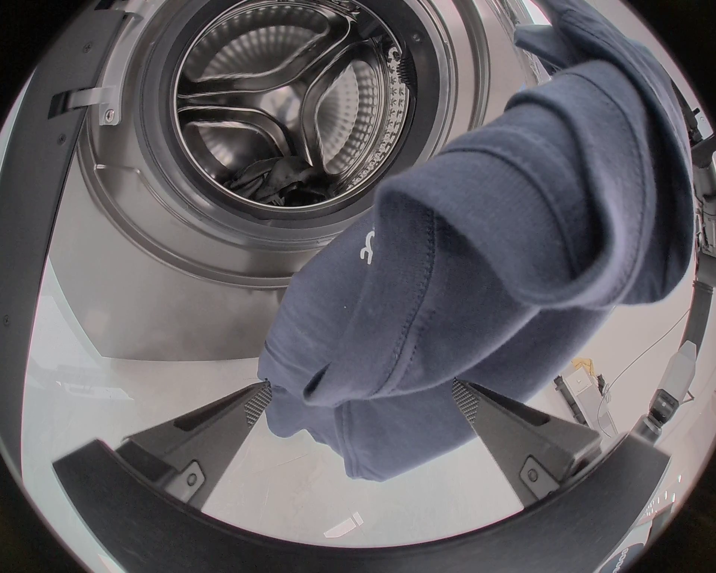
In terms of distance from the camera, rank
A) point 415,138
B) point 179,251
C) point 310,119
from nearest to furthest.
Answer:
point 179,251
point 415,138
point 310,119

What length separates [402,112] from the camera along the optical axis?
215mm

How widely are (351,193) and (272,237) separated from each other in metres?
0.144

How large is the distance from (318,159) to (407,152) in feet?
0.891

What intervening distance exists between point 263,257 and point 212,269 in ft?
0.215

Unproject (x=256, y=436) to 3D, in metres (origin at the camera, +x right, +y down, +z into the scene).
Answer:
(-0.187, 0.276, 0.274)

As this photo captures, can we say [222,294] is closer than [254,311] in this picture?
Yes

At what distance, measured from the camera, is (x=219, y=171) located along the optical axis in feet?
1.050

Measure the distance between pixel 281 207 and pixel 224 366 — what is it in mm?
333

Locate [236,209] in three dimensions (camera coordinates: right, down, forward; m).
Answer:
(-0.147, -0.092, 0.202)

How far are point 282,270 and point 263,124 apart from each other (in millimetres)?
329

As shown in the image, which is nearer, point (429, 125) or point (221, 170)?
point (429, 125)

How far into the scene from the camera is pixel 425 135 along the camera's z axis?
199mm

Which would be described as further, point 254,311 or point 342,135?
point 342,135

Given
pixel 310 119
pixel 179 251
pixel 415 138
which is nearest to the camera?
pixel 179 251

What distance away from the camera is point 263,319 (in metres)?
0.301

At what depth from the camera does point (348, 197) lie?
0.280 meters

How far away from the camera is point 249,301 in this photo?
0.260 metres

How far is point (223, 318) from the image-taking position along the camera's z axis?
257mm

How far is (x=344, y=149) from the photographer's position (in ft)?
1.325

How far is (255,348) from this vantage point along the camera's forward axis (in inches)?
13.81

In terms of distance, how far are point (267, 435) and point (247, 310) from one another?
0.243 m

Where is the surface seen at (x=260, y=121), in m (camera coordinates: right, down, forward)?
(-0.200, -0.336, 0.295)
